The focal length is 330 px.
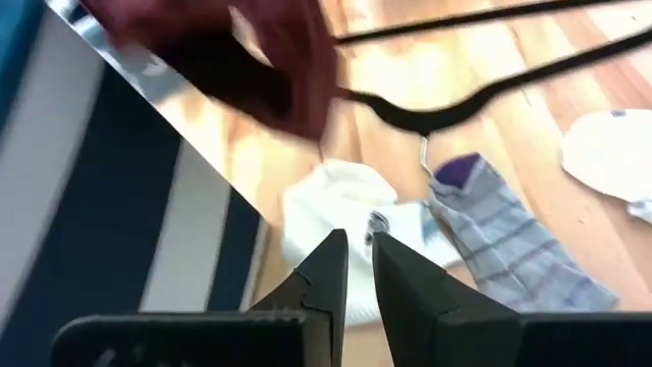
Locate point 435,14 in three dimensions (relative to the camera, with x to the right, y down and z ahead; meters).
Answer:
(0.131, -0.211, 0.402)

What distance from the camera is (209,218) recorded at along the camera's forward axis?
249 mm

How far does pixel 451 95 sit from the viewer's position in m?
0.34

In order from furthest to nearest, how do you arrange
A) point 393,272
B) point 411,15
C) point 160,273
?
point 411,15
point 160,273
point 393,272

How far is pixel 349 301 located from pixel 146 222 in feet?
0.52

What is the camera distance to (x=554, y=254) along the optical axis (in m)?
0.24

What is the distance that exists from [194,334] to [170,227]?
196mm

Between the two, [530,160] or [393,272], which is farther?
[530,160]

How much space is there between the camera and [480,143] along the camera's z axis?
31.0 centimetres

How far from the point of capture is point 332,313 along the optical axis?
0.06 meters

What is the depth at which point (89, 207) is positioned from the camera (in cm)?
15.9

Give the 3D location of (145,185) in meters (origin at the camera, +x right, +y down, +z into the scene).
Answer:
(-0.108, -0.001, 0.192)

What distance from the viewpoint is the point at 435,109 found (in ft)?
1.12

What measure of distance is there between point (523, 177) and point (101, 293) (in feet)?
1.02

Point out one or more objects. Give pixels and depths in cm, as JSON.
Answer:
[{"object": "white sock", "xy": [331, 208], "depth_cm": 30.3}]

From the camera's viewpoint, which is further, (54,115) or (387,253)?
(54,115)

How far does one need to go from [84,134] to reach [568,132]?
34.9 cm

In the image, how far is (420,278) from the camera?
0.07 m
